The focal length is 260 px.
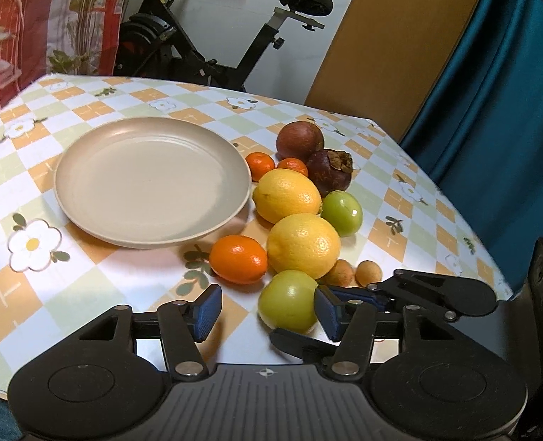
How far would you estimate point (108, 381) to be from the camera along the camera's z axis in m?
0.048

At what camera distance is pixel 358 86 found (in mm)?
663

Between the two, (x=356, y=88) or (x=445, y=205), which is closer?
(x=445, y=205)

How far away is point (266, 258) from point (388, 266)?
164 millimetres

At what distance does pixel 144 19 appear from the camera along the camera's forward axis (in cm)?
82.7

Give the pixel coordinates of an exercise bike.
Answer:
(201, 59)

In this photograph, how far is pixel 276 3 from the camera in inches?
37.97

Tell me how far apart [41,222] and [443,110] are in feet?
2.969

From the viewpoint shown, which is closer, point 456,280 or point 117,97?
point 456,280

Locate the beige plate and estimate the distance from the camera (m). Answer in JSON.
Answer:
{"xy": [148, 179], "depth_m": 0.246}

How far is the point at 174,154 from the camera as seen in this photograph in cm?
28.4

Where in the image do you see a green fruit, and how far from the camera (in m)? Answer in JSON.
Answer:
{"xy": [288, 302], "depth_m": 0.165}

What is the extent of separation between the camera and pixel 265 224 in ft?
0.865

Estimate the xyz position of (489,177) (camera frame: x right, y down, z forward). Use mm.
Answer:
(515, -107, 465)

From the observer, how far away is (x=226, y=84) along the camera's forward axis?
1.031 metres

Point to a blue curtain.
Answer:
(503, 112)

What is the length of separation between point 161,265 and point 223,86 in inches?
41.71

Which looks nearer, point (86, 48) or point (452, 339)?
point (452, 339)

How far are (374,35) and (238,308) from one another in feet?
2.425

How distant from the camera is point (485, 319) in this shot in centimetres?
12.0

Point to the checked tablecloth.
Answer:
[35, 243]

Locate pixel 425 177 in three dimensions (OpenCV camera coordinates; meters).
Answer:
(0.367, -0.106, 0.554)
